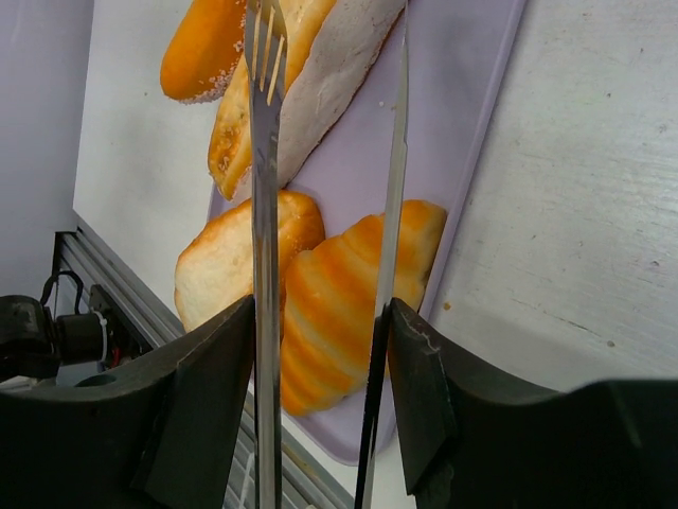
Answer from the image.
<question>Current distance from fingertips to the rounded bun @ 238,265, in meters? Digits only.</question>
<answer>0.115</answer>
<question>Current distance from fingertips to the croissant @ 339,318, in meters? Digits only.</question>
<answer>0.052</answer>
